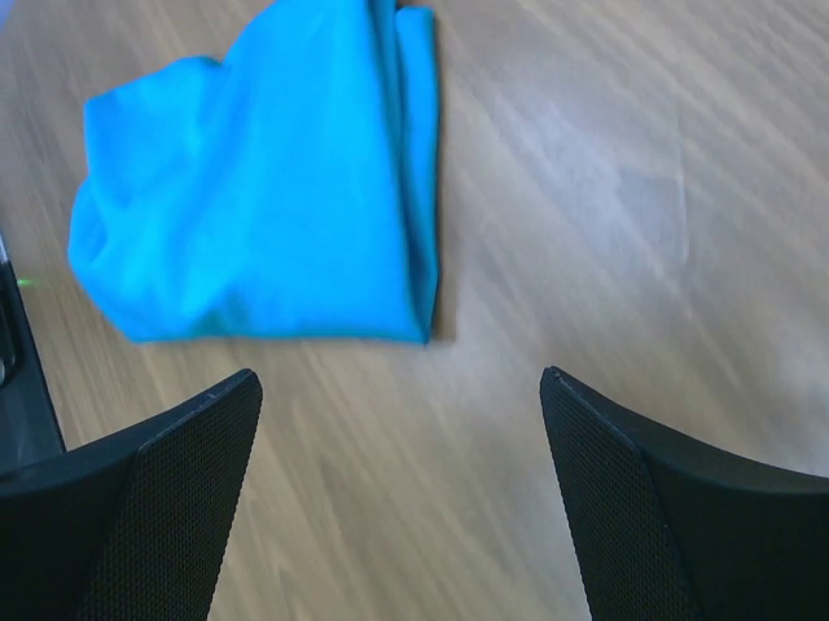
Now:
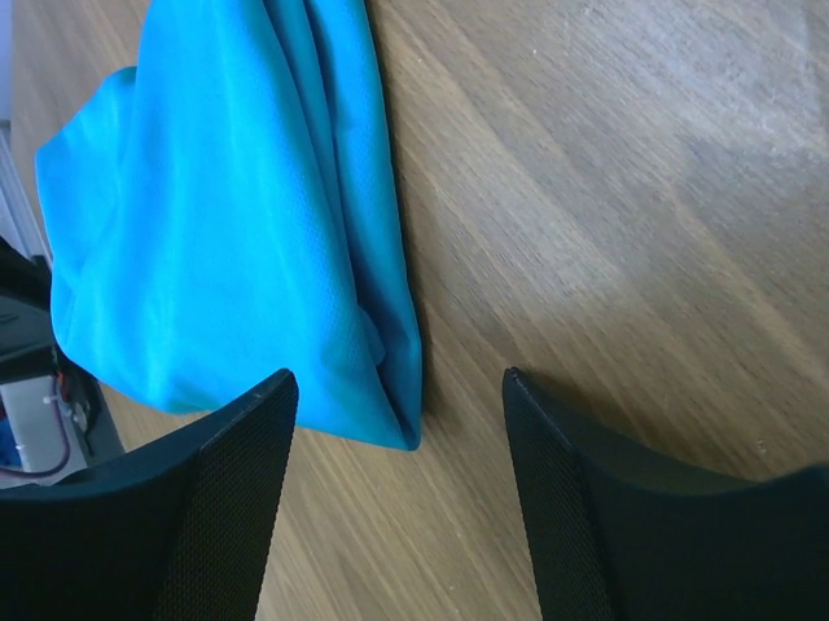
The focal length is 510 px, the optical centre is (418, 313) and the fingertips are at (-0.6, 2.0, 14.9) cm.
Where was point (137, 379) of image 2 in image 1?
[172, 298]
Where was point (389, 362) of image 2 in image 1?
[418, 289]
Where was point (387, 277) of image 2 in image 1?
[426, 233]
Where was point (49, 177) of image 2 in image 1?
[99, 123]
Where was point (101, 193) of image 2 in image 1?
[157, 144]
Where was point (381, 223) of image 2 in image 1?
[426, 197]
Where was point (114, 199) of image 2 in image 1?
[178, 151]
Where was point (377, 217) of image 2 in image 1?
[425, 193]
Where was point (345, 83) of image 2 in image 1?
[413, 98]
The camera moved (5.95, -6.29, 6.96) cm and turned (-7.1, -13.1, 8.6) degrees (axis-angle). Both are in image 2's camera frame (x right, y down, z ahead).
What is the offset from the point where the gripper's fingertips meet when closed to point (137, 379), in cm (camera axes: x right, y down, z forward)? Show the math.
Same point in image 1: (172, 298)
Lens distortion: small
With the camera's turn undone = (172, 298) rotated by (7.1, 13.1, -8.6) degrees = (298, 264)
Parallax in x = 298 - 137 = 161 px
Pixels from centre = 298 - 418 = -120 px
Depth = (focal length · move right - pixels from centre · move ahead) / parallax = (510 · 5.95 - (-120) · 6.96) / 161 = (3034.5 - (-835.2)) / 161 = 3869.7 / 161 = 24.0 cm
Right of the camera = (x - centre x) · depth / focal length = (137 - 418) · 24.0 / 510 = -13.2 cm
Down from the camera = (y - centre y) · depth / focal length = (379 - 313) · 24.0 / 510 = 3.1 cm
From the fingertips = (right, down, depth) - fingertips = (-13.2, 3.1, 24.0) - (-0.6, 2.0, 14.9) = (-12.6, 1.1, 9.1) cm
Would the fingertips close on that exact spot? no
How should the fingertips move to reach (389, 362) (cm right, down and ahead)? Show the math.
Same point in image 1: (418, 289)
Lens distortion: small
With the camera's turn undone = (418, 289) rotated by (7.1, 13.1, -8.6) degrees = (529, 215)
Parallax in y = 215 - 362 = -147 px
Pixels from centre = 215 - 313 = -98 px
Depth = (focal length · move down - pixels from centre · move ahead) / parallax = (510 · (-6.29) - (-98) · 6.96) / (-147) = (-3207.9 - (-682.08)) / (-147) = -2525.82 / (-147) = 17.2 cm
Right of the camera = (x - centre x) · depth / focal length = (389 - 418) · 17.2 / 510 = -1.0 cm
Down from the camera = (y - centre y) · depth / focal length = (362 - 313) · 17.2 / 510 = 1.7 cm
From the fingertips = (right, down, depth) - fingertips = (-1.0, 1.7, 17.2) - (-0.6, 2.0, 14.9) = (-0.4, -0.3, 2.3) cm
Would the fingertips close on that exact spot? no
